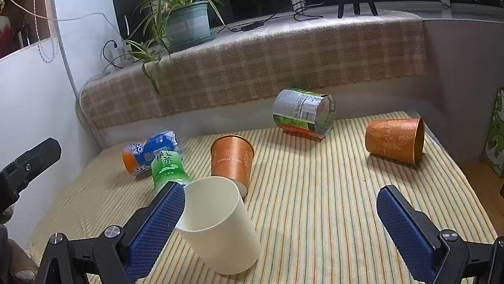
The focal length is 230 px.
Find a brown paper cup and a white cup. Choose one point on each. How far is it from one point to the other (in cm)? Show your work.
Brown paper cup: pixel (232, 159), depth ≈ 32.3 cm
White cup: pixel (219, 225), depth ≈ 17.5 cm
Difference in the image plane ≈ 3.3 cm
Depth difference = 32.3 - 17.5 = 14.8 cm
Straight-line distance = sqrt(difference in the image plane^2 + depth difference^2) = sqrt(3.3^2 + 14.8^2) = 15.2 cm
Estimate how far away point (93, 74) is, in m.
0.594
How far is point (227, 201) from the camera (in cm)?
23.1
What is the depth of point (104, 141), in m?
0.587
